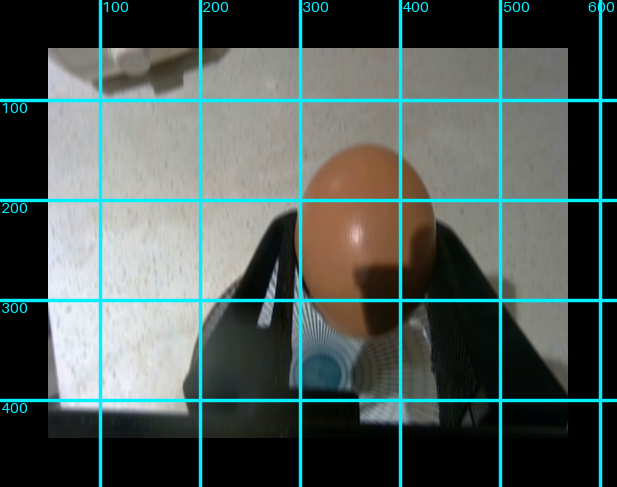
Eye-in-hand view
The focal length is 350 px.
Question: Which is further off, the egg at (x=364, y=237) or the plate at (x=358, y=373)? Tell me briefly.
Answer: My answer is the plate.

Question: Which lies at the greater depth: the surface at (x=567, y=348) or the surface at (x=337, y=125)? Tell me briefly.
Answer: The surface at (x=337, y=125).

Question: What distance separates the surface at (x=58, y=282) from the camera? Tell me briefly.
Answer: Approximately 30.1 cm.

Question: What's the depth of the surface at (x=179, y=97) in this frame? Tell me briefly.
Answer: About 34.6 cm.

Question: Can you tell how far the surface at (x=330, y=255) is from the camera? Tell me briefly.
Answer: It's about 8.9 cm away.

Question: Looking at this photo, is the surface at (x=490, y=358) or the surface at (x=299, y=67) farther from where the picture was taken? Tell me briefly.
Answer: The surface at (x=299, y=67) is more distant.

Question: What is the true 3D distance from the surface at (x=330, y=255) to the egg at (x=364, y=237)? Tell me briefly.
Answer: Roughly 1.0 cm in a straight line.

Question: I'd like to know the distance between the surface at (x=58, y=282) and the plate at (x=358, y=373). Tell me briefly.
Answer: 25.6 cm or so.

